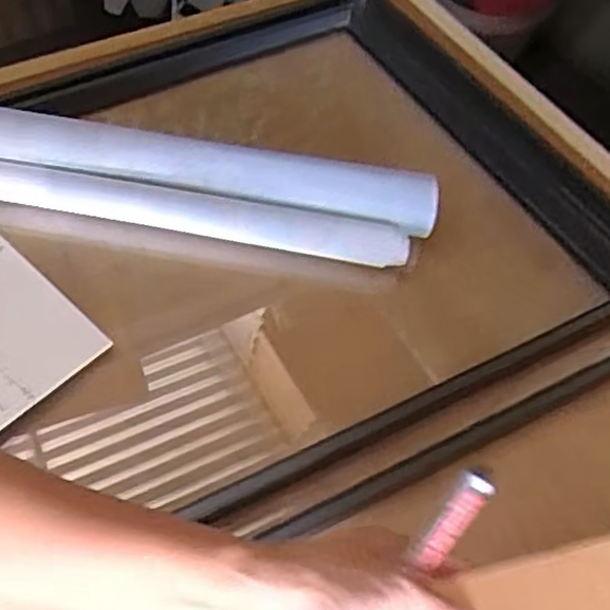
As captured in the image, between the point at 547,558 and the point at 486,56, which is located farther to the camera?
the point at 486,56

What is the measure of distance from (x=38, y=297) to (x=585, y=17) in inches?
71.75

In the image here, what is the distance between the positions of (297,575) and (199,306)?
216.0cm

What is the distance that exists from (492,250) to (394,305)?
406mm

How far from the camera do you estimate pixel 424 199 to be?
721 millimetres

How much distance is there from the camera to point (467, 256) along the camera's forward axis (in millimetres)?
2239

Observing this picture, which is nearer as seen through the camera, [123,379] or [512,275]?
[512,275]

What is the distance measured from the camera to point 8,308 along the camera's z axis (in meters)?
0.636

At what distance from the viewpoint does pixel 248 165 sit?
71.2 cm

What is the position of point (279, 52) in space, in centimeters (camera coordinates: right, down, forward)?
(-3.5, -32.6, 90.0)

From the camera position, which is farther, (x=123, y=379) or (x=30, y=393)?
(x=123, y=379)

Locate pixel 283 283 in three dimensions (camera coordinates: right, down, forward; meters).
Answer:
(-0.089, -0.080, 2.525)

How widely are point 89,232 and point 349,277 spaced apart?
277 millimetres

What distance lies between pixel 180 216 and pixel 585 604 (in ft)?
1.503

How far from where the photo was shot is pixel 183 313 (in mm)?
2517

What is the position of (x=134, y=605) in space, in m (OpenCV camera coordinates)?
(-0.087, 0.148, 0.359)

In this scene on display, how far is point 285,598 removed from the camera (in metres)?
0.377

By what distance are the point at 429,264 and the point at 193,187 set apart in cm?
163.1

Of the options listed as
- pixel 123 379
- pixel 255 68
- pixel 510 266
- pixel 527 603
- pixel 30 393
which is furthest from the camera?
pixel 123 379

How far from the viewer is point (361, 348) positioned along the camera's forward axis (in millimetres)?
2659

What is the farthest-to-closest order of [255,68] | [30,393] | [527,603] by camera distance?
[255,68]
[30,393]
[527,603]

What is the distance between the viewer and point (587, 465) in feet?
2.252

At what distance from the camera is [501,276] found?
88.73 inches
